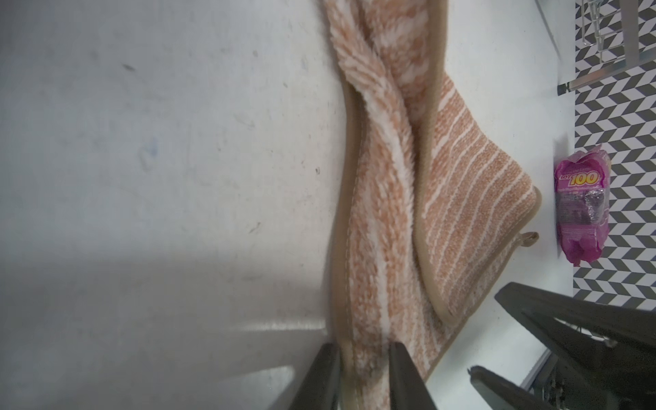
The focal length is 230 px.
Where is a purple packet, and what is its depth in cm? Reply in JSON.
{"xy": [582, 209], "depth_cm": 33.5}
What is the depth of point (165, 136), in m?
0.063
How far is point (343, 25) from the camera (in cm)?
8.9
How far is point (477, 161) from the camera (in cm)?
16.3
